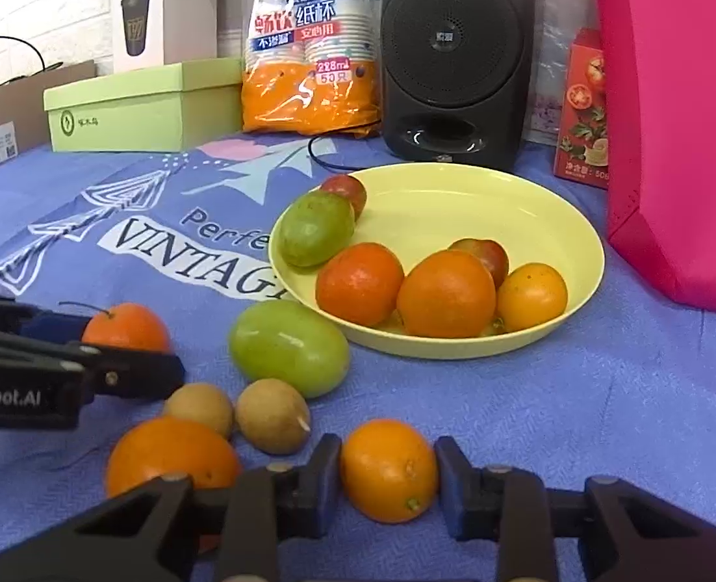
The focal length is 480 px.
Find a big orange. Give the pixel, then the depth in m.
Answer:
(173, 458), 0.122 m

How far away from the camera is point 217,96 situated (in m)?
0.469

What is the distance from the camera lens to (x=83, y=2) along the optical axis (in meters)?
0.614

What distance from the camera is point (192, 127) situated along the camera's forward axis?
1.488 ft

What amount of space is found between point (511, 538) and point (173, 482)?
2.46 inches

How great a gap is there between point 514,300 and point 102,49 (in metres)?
0.781

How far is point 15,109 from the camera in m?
0.554

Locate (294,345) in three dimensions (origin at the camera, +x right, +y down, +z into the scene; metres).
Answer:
(-0.023, 0.020, 0.174)

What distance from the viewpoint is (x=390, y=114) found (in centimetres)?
39.9

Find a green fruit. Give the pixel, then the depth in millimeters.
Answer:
[290,348], 174 millimeters

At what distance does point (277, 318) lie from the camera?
0.590ft

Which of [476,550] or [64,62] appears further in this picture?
[64,62]

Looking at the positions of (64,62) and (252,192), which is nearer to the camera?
(252,192)

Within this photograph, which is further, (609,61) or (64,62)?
(64,62)

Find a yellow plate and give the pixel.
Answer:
[511,201]

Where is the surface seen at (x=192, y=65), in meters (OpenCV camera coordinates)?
(-0.164, -0.224, 0.422)

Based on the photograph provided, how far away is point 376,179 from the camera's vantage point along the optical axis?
327 mm

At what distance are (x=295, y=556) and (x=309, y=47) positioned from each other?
442 mm

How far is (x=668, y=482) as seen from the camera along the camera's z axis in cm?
13.9

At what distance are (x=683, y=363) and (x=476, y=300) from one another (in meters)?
0.110
